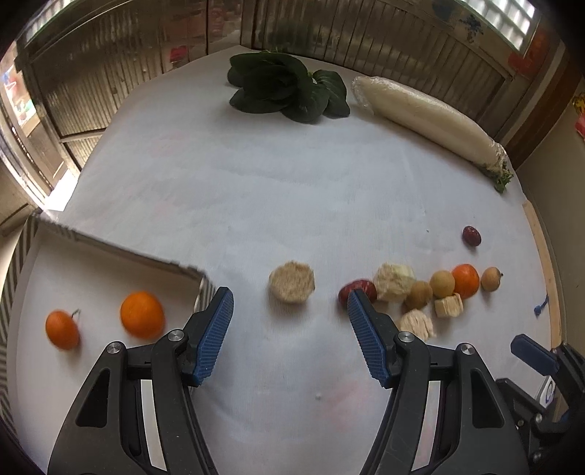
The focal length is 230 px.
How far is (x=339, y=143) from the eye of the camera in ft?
0.778

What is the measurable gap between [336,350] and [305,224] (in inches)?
3.96

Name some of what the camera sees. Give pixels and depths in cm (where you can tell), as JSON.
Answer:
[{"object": "small orange mandarin", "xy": [465, 280], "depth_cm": 15.3}, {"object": "dark red wrinkled date", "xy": [365, 284]}, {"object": "round table", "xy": [293, 175], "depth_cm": 20.5}]

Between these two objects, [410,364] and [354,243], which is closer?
[410,364]

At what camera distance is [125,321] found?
0.106m

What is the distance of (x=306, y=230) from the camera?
0.180 m

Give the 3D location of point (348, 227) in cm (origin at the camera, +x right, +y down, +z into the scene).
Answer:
(5.0, -1.0, 18.7)

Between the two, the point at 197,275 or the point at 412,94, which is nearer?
the point at 197,275

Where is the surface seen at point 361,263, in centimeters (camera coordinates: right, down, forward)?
(5.7, 2.0, 17.3)

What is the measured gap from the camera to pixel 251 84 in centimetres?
23.9

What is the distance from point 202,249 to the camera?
16.2cm

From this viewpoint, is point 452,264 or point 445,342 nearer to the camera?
point 445,342

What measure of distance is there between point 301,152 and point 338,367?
198mm

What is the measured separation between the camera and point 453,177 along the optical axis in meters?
0.252

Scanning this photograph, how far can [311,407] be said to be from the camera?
12.0 centimetres

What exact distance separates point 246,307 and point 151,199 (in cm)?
13.0

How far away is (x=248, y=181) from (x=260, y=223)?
0.045m

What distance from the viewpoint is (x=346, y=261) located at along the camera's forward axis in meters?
0.173
